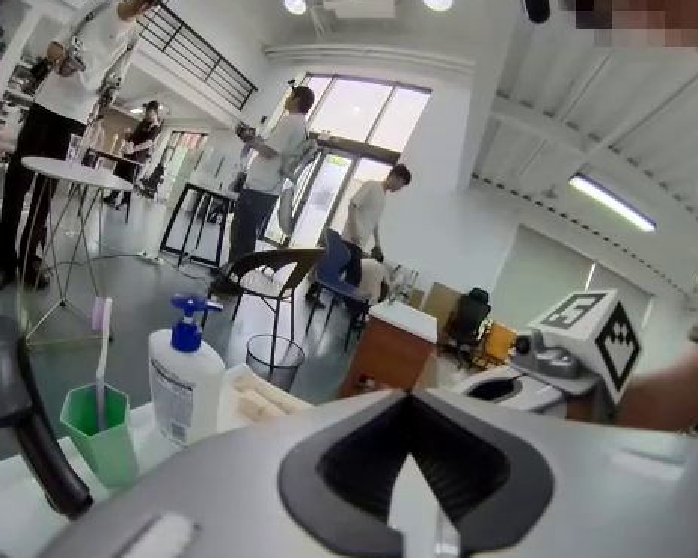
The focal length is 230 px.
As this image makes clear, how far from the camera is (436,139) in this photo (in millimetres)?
3431

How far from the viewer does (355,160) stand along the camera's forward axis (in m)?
4.179

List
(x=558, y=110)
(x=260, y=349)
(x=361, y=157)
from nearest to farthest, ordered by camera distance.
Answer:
(x=260, y=349) → (x=558, y=110) → (x=361, y=157)

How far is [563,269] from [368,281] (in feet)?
11.332

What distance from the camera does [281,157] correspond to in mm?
1625

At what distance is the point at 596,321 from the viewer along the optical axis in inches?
3.73

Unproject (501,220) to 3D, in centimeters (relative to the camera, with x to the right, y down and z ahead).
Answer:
(248.2, -99.7, 316.5)

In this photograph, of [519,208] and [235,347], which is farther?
[519,208]

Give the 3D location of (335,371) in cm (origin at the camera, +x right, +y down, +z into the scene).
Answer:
(-10.6, 62.4, 149.8)

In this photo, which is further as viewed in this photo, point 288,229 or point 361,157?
point 361,157

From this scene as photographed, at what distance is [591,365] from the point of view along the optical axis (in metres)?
0.093

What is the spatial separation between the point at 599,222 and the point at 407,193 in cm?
327.2

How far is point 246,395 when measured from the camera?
0.356 m

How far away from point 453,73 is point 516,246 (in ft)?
11.777

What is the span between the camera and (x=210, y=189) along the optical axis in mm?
1897

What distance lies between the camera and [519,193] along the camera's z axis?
2.983m

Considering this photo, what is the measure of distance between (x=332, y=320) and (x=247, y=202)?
1.297m

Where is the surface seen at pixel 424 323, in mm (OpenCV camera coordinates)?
(477, 290, 1388)

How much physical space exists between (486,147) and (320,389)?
3207 millimetres

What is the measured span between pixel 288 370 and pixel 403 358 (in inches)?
25.74

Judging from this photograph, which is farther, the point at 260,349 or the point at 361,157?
the point at 361,157

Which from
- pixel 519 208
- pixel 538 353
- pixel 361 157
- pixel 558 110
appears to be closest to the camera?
pixel 538 353

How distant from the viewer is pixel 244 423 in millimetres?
305
